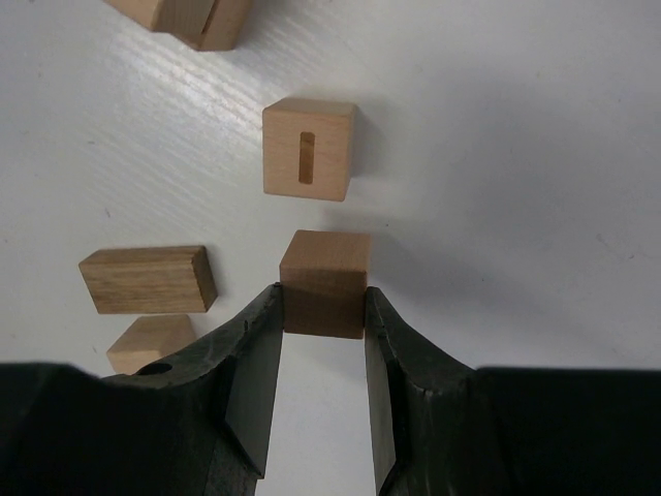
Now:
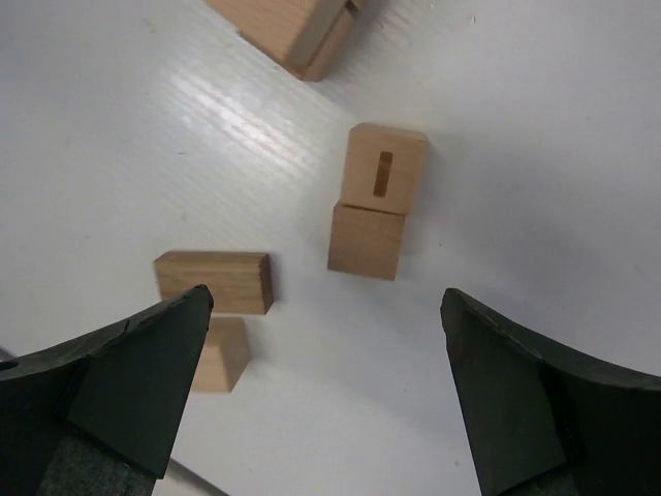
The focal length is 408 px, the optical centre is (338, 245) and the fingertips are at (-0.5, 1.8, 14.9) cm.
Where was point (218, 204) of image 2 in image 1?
[142, 196]
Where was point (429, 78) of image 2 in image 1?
[355, 37]
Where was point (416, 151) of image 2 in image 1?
[341, 128]
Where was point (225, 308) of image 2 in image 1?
[164, 308]
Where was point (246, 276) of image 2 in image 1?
[179, 273]
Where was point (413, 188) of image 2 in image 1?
[342, 171]
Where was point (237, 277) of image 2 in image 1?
[169, 275]
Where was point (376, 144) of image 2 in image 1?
[294, 124]
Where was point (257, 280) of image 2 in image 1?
[192, 277]
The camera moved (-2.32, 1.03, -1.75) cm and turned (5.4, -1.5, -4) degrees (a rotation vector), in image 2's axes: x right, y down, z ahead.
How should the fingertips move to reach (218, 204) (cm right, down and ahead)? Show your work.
In image 1: (142, 196)
Lens distortion: small
Without the rotation = (142, 196) rotated by (-5.4, 1.5, 4) degrees = (159, 222)
Parallax in x = 159 − 218 = -59 px
Pixels from centre = 159 − 338 = -179 px
Depth = (focal length × move right − pixels from centre × move ahead) / parallax = (408 × (-2.32) − (-179) × (-1.75)) / (-59) = (-946.56 − 313.25) / (-59) = -1259.81 / (-59) = 21.4 cm
Right of the camera = (x − centre x) × depth / focal length = (218 − 338) × 21.4 / 408 = -6.3 cm
Down from the camera = (y − centre y) × depth / focal length = (204 − 245) × 21.4 / 408 = -2.2 cm
From the fingertips = (right, down, depth) − fingertips = (-6.3, -2.2, 21.4) − (-0.5, 1.8, 14.9) = (-5.8, -4.0, 6.5) cm
Is that point where the fingertips would close? no
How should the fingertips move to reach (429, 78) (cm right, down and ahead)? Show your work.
In image 1: (355, 37)
Lens distortion: small
Without the rotation = (355, 37) rotated by (-5.4, 1.5, 4) degrees = (377, 85)
Parallax in x = 377 − 429 = -52 px
Pixels from centre = 377 − 338 = 39 px
Depth = (focal length × move right − pixels from centre × move ahead) / parallax = (408 × (-2.32) − 39 × (-1.75)) / (-52) = (-946.56 − (-68.25)) / (-52) = -878.31 / (-52) = 16.9 cm
Right of the camera = (x − centre x) × depth / focal length = (429 − 338) × 16.9 / 408 = 3.8 cm
Down from the camera = (y − centre y) × depth / focal length = (78 − 245) × 16.9 / 408 = -6.9 cm
From the fingertips = (right, down, depth) − fingertips = (3.8, -6.9, 16.9) − (-0.5, 1.8, 14.9) = (4.3, -8.7, 2.0) cm
Is that point where the fingertips would close? no
